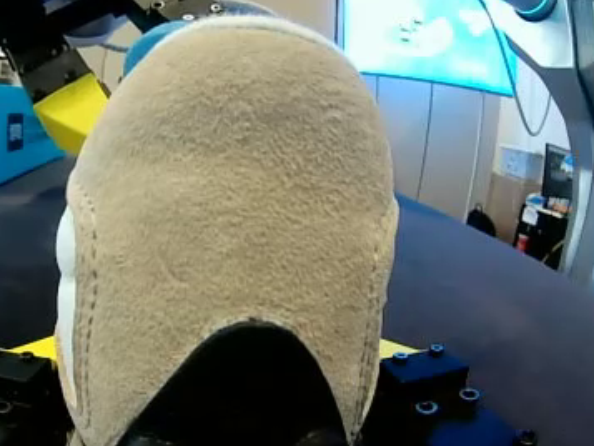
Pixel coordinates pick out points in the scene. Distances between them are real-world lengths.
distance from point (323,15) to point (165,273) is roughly 91.6 inches
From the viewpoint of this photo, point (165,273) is 2.3 inches away.
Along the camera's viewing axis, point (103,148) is 2.4 inches out.
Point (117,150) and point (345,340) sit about 2.3 inches from each other.
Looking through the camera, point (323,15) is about 77.5 inches away.
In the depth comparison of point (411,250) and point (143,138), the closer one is point (143,138).
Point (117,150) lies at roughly 2.3 inches from the camera.
